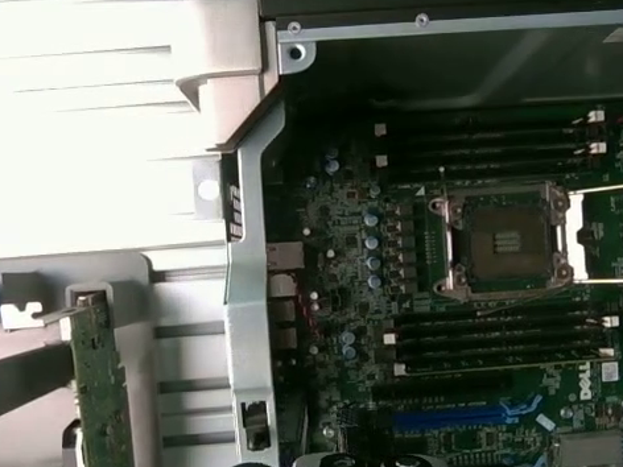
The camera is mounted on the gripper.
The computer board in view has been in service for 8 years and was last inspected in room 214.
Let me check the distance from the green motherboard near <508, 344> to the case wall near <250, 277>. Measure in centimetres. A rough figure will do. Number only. 21
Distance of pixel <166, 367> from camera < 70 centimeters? yes
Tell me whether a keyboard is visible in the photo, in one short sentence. No, there is no keyboard in the photo.
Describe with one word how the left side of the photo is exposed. Overexposed
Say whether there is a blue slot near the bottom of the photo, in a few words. Yes, there is.
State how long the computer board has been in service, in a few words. 8 years
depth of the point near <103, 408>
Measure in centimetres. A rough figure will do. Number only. 31
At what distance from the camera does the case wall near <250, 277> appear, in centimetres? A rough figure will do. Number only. 21
